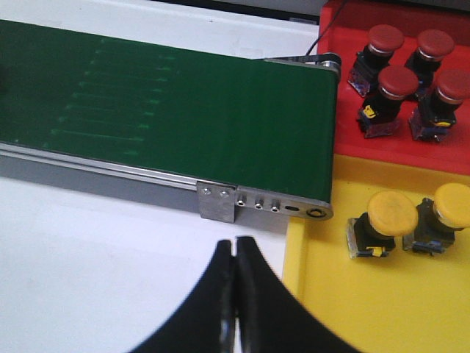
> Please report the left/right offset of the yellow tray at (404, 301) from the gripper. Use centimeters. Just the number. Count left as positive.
-14.5
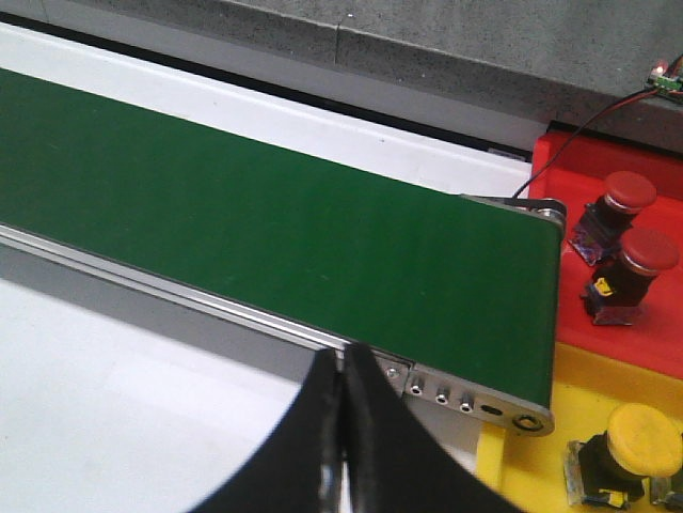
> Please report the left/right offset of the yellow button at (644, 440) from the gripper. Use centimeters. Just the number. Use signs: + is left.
-15.3
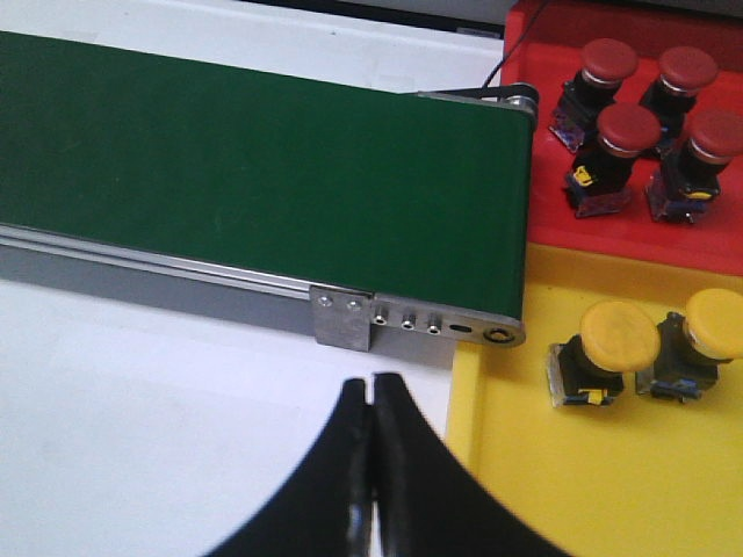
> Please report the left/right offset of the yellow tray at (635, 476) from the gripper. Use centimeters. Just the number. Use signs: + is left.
-14.3
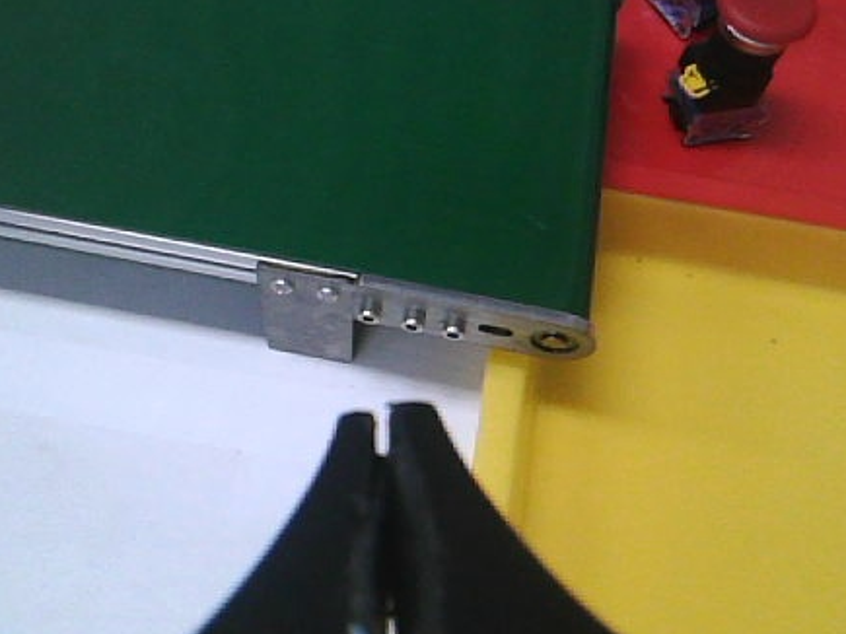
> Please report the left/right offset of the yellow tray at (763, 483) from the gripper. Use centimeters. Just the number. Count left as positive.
-13.7
